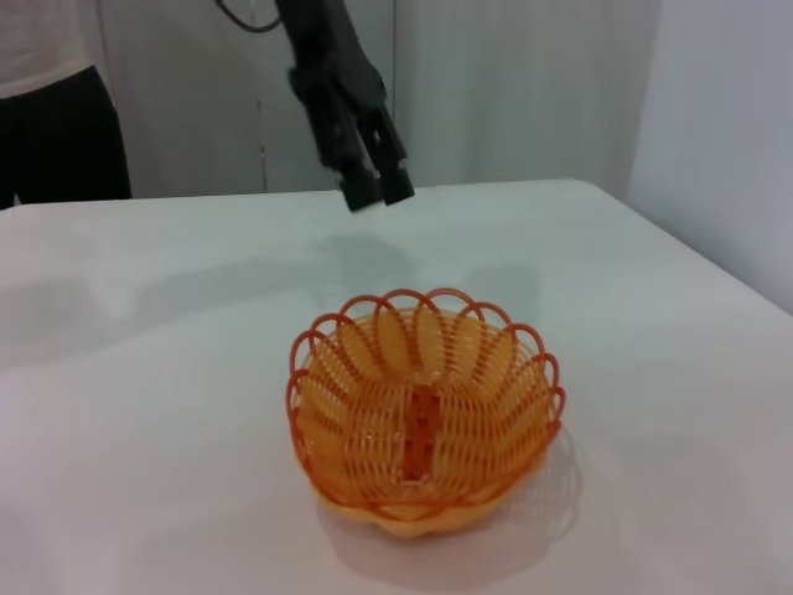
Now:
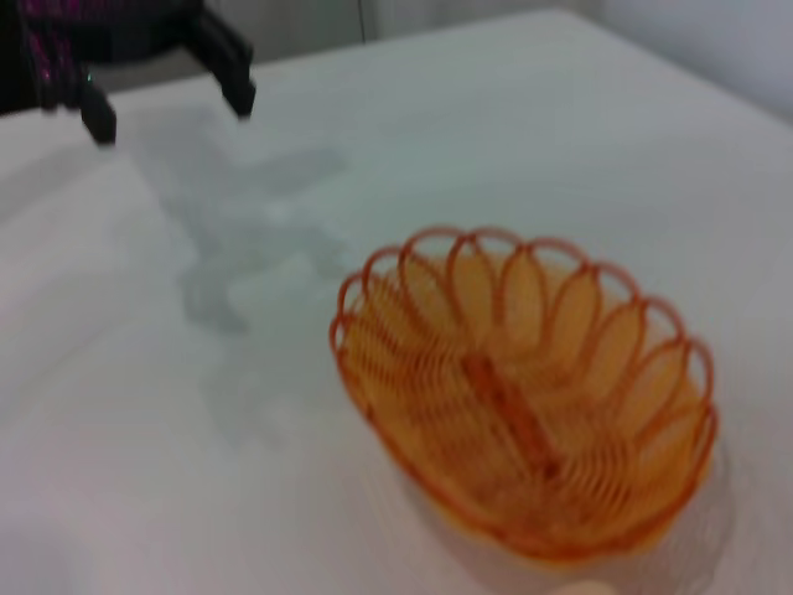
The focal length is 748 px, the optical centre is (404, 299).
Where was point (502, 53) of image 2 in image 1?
[526, 209]
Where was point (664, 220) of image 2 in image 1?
[678, 404]
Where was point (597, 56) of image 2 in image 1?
[619, 225]
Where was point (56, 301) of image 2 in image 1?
[41, 403]
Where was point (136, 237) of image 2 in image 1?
[137, 345]
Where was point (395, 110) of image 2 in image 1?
[416, 250]
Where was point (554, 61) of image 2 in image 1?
[576, 224]
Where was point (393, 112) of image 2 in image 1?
[414, 251]
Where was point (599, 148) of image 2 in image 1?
[615, 318]
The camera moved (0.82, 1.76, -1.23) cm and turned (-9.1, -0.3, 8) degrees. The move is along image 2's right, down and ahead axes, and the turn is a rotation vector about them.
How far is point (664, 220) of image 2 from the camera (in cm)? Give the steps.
In image 1: (678, 404)
Lens distortion: small
With the camera's turn undone = (678, 404) rotated by (9.1, 0.3, -8) degrees = (685, 246)
Disparity in y = 246 − 220 = 26 px
Pixels from centre = 246 − 299 = -53 px
Depth = (focal length × move down − pixels from centre × move ahead) / disparity = (748 × 1.76 − (-53) × (-1.23)) / 26 = (1316.48 − 65.19) / 26 = 1251.29 / 26 = 48.1 cm
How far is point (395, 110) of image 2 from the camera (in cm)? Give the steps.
In image 1: (416, 250)
Lens distortion: small
With the camera's turn undone = (416, 250) rotated by (9.1, 0.3, -8) degrees = (405, 127)
Disparity in y = 127 − 110 = 17 px
Pixels from centre = 127 − 299 = -172 px
Depth = (focal length × move down − pixels from centre × move ahead) / disparity = (748 × 1.76 − (-172) × (-1.23)) / 17 = (1316.48 − 211.56) / 17 = 1104.92 / 17 = 65.0 cm
